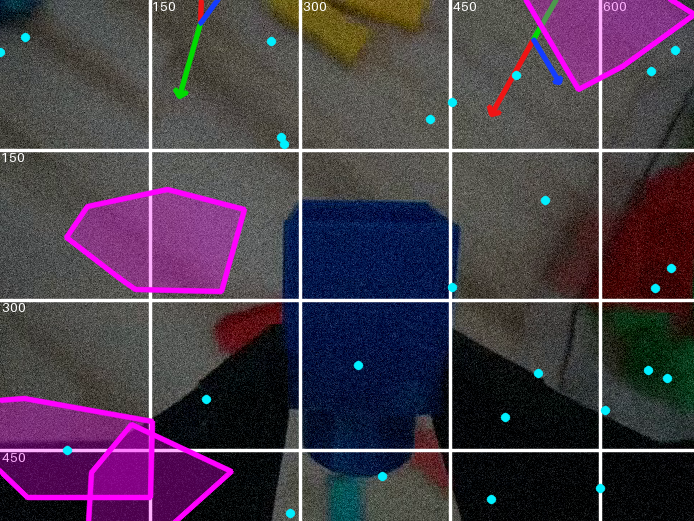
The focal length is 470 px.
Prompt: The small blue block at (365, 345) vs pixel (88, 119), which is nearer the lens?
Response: the small blue block at (365, 345)

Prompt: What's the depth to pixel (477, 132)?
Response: approximately 357 mm

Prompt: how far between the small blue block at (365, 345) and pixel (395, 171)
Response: approximately 285 mm

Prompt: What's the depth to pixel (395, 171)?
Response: approximately 360 mm

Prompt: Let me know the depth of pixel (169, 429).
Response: approximately 59 mm

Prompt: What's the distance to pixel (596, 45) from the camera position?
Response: approximately 350 mm

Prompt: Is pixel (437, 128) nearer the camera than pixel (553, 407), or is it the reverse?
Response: pixel (553, 407)

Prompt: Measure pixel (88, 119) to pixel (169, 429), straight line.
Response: approximately 378 mm

